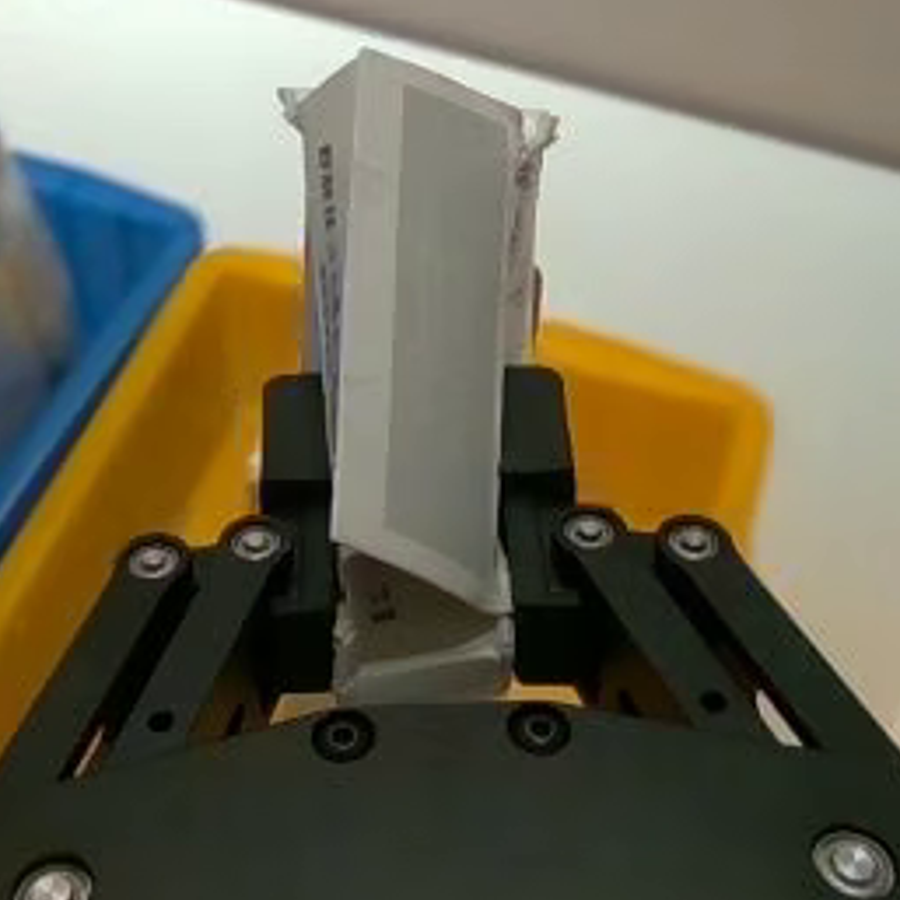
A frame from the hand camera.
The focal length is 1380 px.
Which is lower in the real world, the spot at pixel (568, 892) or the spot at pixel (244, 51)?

It's the spot at pixel (244, 51).

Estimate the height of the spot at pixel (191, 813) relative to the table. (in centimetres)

It's 28.0 cm up.

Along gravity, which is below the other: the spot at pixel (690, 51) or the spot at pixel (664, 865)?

It's the spot at pixel (690, 51).

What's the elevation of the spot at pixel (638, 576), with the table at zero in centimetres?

Its height is 26.1 cm.

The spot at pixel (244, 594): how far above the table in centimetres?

Its height is 25.9 cm.

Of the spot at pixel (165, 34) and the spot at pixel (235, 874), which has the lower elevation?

It's the spot at pixel (165, 34).

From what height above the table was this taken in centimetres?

It's 37.7 cm up.

